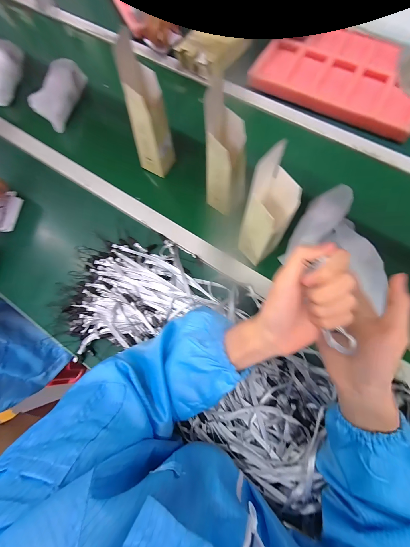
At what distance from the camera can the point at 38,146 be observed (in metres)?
0.61

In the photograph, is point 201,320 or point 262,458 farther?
point 262,458

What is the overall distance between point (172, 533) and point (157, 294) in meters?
0.32

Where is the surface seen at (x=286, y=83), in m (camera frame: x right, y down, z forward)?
(0.225, -0.523, 0.615)

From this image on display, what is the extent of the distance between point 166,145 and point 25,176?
39.5 centimetres

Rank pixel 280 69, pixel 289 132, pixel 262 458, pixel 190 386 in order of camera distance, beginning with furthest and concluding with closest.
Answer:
pixel 280 69
pixel 289 132
pixel 262 458
pixel 190 386

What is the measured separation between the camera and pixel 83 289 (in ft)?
1.52

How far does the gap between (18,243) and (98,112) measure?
1.596 feet

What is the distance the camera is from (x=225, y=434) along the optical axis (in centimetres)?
36.9

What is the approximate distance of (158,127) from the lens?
1.516ft

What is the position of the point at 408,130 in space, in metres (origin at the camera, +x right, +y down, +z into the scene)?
(0.496, -0.349, 0.544)

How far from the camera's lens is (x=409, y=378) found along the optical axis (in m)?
0.39

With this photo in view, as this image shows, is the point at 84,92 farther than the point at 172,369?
Yes

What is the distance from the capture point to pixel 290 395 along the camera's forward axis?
385mm

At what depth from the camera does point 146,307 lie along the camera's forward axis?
439mm

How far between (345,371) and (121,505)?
23.6 centimetres

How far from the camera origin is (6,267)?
0.52m

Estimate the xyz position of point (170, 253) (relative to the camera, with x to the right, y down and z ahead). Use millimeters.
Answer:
(-74, -44, 482)

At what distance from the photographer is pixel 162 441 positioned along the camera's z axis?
0.31 m

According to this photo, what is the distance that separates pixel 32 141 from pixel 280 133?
2.203 feet

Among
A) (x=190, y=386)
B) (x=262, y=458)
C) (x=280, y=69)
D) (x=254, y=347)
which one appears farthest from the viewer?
(x=280, y=69)

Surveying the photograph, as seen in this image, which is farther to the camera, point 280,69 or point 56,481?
point 280,69

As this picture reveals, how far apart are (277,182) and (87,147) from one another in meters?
0.68
